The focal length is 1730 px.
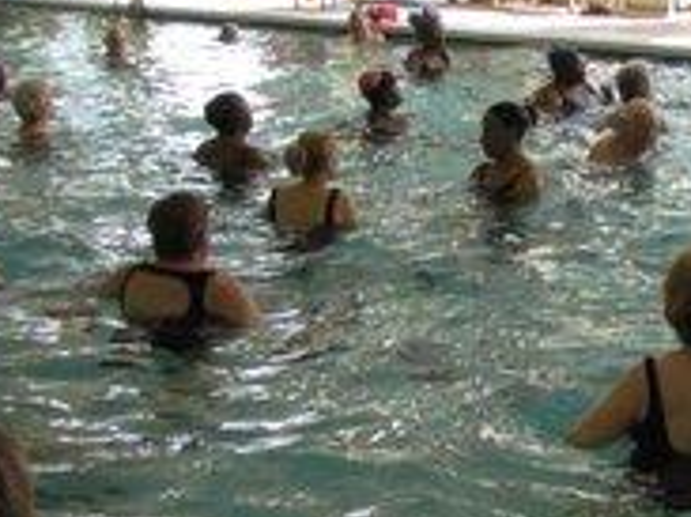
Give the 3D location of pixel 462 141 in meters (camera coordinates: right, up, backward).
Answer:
(0.73, 0.72, -10.73)

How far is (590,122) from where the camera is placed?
436 inches

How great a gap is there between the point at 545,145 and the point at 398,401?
4.92 meters

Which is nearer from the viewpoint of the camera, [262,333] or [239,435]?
[239,435]

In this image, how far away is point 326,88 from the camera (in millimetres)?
13556

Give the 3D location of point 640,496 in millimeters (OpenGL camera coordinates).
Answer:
(776, -628, -4515)

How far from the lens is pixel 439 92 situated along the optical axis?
13.0 m

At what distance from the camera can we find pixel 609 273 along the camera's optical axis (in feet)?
23.6

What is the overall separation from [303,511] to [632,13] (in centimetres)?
1424

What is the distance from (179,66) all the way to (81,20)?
505 cm

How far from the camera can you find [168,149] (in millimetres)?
10916

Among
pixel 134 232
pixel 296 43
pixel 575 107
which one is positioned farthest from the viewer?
pixel 296 43

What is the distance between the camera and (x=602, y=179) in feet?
30.1

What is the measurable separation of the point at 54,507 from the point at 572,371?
188cm

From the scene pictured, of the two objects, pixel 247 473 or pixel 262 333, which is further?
pixel 262 333

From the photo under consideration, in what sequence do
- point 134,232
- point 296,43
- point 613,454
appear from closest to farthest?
point 613,454, point 134,232, point 296,43

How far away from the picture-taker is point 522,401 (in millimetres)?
5543

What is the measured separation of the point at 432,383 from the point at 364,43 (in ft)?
35.4

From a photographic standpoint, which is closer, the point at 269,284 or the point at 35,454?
the point at 35,454

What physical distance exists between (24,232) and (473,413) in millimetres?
3642

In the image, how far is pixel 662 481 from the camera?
4540 mm

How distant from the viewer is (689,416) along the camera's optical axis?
4500 millimetres

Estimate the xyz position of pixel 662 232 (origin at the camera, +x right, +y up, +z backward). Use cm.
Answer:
(148, 12, -797)
